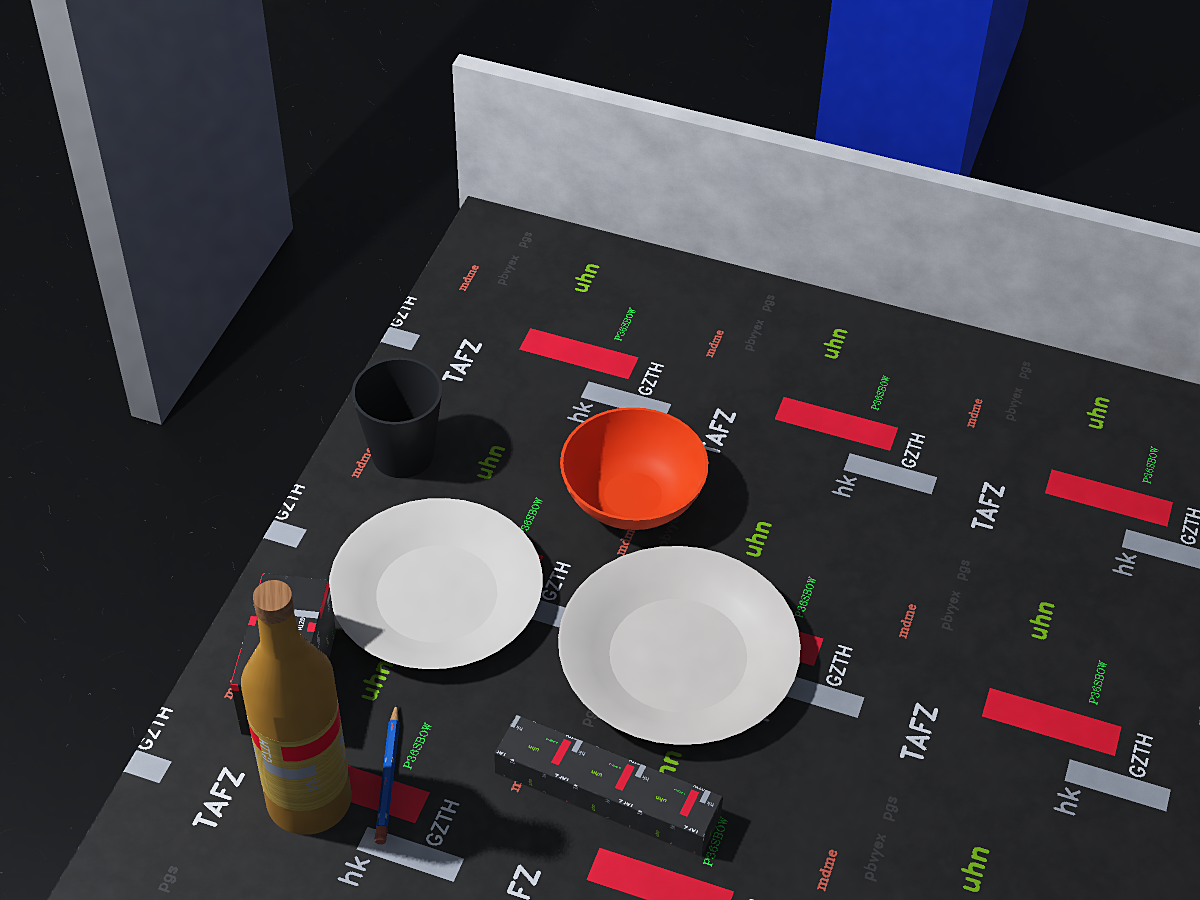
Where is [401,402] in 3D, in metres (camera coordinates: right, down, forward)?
(-0.201, -0.048, 2.072)

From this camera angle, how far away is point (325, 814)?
5.839 ft

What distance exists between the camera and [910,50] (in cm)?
335.9

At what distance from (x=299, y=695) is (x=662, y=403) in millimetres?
625

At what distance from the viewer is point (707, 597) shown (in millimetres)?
1961

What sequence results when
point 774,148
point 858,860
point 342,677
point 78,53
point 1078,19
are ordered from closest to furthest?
point 858,860, point 342,677, point 774,148, point 78,53, point 1078,19

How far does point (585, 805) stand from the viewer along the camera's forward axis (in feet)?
5.94

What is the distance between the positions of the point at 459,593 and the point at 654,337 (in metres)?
0.40

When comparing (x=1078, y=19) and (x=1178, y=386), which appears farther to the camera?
(x=1078, y=19)

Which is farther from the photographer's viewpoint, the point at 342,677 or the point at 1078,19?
the point at 1078,19

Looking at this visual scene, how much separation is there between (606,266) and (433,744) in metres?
0.64

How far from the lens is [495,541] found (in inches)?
78.52

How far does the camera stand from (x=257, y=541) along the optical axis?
10.362ft

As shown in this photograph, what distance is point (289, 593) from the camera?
159.3cm

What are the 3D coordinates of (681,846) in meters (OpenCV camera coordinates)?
(0.071, 0.347, 1.788)

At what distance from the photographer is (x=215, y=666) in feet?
6.26

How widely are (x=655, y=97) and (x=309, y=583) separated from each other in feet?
7.13
